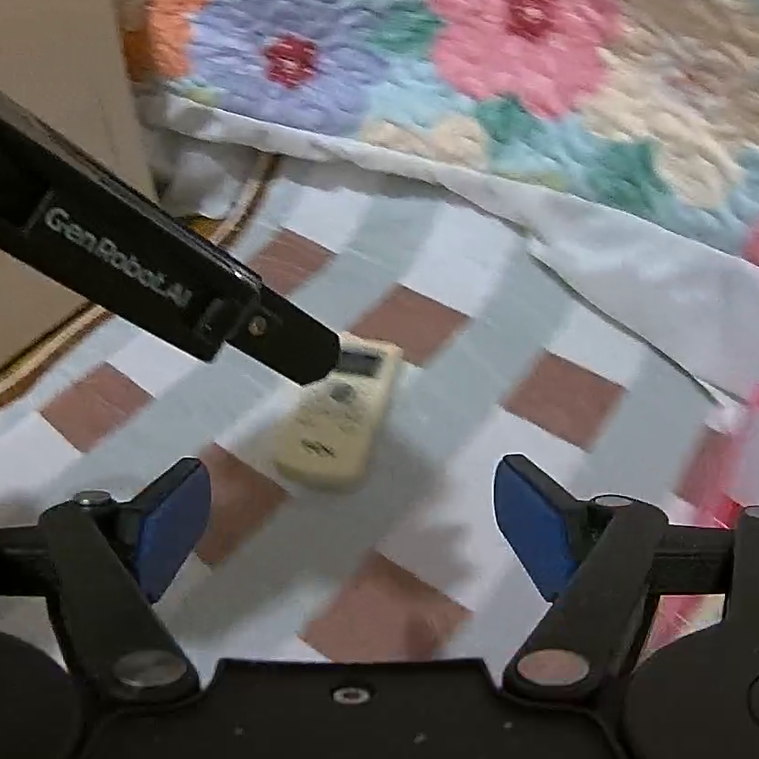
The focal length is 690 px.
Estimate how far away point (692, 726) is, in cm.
4.5
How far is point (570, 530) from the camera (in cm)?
9.7
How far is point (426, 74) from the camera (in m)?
0.510
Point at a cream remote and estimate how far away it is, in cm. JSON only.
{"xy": [324, 444], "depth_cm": 42.1}
